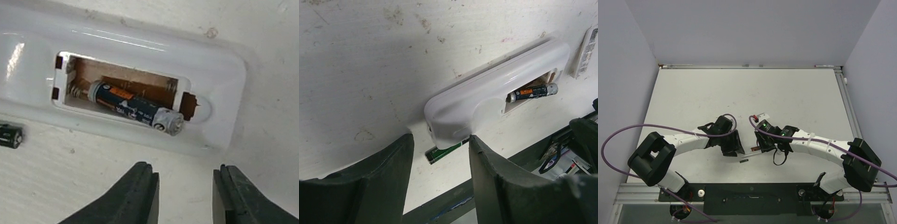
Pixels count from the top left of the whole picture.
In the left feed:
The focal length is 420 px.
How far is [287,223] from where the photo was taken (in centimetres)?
8.7

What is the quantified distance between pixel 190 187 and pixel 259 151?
0.04 meters

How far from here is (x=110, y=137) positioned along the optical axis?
0.624ft

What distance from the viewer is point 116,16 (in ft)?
0.62

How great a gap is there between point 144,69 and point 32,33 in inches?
1.89

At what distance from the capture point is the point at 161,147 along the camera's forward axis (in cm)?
20.4

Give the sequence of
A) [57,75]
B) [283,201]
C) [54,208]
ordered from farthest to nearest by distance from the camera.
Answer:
[54,208] → [283,201] → [57,75]

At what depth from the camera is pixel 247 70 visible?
0.19 meters

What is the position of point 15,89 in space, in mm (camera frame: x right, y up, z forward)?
(-56, 10, 184)

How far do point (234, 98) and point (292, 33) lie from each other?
4.0cm

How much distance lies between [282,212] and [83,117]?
11.0 cm

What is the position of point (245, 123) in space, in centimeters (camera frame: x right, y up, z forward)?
(4.6, -0.5, 19.5)

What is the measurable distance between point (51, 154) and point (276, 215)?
0.15m

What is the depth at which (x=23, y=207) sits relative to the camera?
0.23 m

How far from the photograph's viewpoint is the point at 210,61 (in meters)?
0.18

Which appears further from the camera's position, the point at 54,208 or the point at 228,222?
the point at 54,208

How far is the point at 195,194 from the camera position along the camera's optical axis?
8.30 inches

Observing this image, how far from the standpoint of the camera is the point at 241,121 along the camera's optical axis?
19.6 cm

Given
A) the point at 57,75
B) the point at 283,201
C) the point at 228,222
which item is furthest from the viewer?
the point at 283,201

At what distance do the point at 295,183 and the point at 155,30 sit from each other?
10.0 cm

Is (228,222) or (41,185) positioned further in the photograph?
(41,185)

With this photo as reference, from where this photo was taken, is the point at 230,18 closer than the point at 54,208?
Yes

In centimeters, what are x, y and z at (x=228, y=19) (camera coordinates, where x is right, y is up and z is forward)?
(3.5, 4.0, 18.3)
